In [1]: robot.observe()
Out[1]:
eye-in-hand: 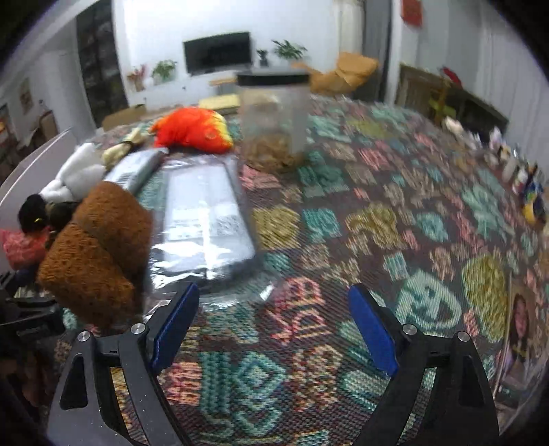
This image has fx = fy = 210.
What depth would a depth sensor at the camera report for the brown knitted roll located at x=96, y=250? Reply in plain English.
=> That's 11.0 cm.
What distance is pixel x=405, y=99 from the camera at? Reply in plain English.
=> Looks like 163.5 cm.
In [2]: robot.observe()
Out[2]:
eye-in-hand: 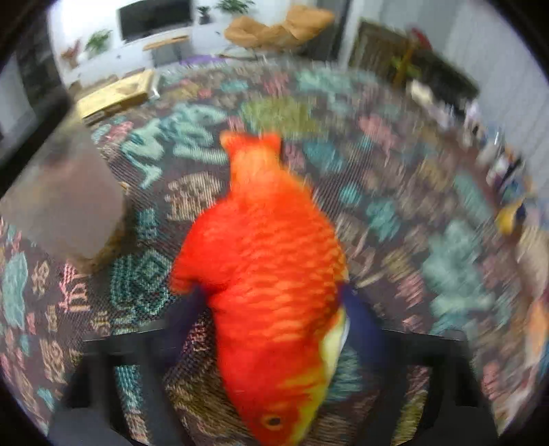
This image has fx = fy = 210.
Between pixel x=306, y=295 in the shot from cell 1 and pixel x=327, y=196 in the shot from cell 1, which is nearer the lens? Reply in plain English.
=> Pixel x=306, y=295 in the shot from cell 1, I think.
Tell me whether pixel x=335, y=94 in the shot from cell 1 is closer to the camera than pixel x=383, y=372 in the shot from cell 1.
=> No.
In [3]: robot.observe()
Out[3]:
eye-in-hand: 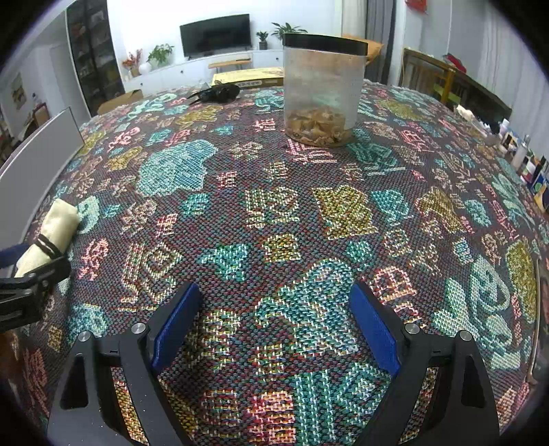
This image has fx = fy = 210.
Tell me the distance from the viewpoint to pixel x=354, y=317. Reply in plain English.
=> Approximately 10.6 cm.
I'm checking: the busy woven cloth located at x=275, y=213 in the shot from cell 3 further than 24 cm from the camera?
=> No.
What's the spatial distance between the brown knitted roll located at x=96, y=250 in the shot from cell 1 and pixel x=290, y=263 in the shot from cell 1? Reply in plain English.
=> Roughly 14.8 cm in a straight line.
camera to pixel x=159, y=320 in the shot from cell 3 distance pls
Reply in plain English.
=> I'd say 7.4 cm.
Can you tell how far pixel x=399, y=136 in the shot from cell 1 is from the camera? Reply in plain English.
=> 34.7 cm, roughly.
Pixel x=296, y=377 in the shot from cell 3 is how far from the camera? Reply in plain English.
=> It's 8.7 cm away.
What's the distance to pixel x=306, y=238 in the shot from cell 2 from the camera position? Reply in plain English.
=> It's 11.0 cm away.
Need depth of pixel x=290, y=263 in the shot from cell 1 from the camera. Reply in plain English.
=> Roughly 16.6 cm from the viewpoint.
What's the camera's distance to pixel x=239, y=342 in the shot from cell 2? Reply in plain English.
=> 8.7 cm or so.
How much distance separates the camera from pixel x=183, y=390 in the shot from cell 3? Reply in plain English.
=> 8.1 cm from the camera.
